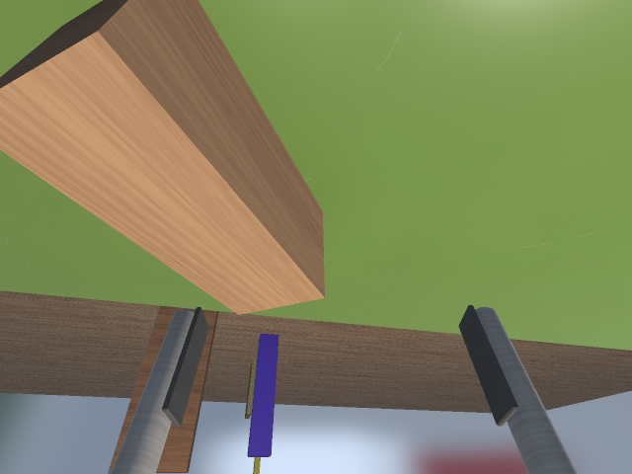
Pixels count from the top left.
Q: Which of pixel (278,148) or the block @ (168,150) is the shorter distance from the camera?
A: Of the two, pixel (278,148) and the block @ (168,150), the one nearest the camera is the block @ (168,150).
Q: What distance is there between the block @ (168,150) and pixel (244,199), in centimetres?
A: The estimated distance from pixel (244,199) to the block @ (168,150) is 2.4 centimetres.
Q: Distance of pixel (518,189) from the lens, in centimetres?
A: In this image, the depth of pixel (518,189) is roughly 16.4 centimetres.
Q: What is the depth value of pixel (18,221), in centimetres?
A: In this image, the depth of pixel (18,221) is roughly 18.1 centimetres.
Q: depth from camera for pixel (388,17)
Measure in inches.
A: In this image, the depth of pixel (388,17) is roughly 4.1 inches.
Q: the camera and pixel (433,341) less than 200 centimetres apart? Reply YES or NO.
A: NO
